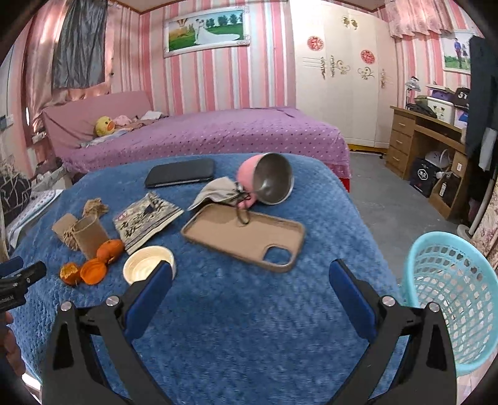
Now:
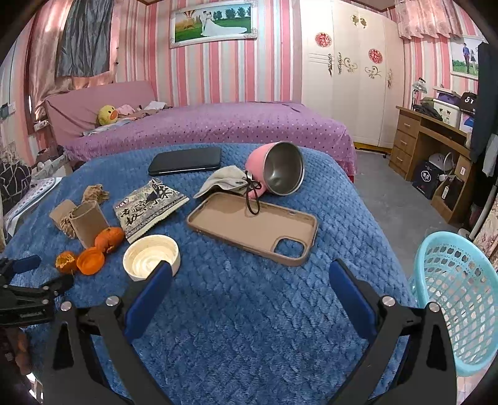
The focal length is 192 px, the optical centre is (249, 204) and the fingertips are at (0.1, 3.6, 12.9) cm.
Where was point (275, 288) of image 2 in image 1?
[263, 294]
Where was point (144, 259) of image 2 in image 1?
[143, 269]
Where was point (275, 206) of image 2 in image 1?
[264, 215]
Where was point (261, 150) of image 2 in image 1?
[251, 161]
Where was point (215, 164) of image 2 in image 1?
[208, 175]
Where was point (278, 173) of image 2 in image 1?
[268, 183]
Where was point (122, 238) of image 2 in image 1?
[122, 249]
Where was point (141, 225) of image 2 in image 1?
[139, 237]
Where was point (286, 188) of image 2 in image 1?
[275, 198]
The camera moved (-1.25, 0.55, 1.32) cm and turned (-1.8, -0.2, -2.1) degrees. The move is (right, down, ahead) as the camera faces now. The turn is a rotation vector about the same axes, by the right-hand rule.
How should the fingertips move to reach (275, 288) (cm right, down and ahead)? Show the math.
In image 1: (263, 294)
Lens distortion: too large to triangulate
Depth ≈ 15.6 cm
Right of the camera ≈ 2.3 cm
Down from the camera ≈ 7.4 cm
Offset = (right, down, depth) - fingertips = (2.3, 7.4, 15.6) - (0.1, 3.6, 12.9) = (2.2, 3.8, 2.7) cm
Would closing now pinch that exact spot? no
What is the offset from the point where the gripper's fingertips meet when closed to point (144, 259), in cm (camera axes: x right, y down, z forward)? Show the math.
In image 1: (143, 269)
Lens distortion: too large to triangulate
Depth ≈ 17.1 cm
Right of the camera ≈ -10.8 cm
Down from the camera ≈ 5.7 cm
Offset = (right, down, depth) - fingertips = (-10.8, 5.7, 17.1) - (0.1, 3.6, 12.9) = (-10.9, 2.1, 4.2) cm
Would closing now pinch that exact spot? no
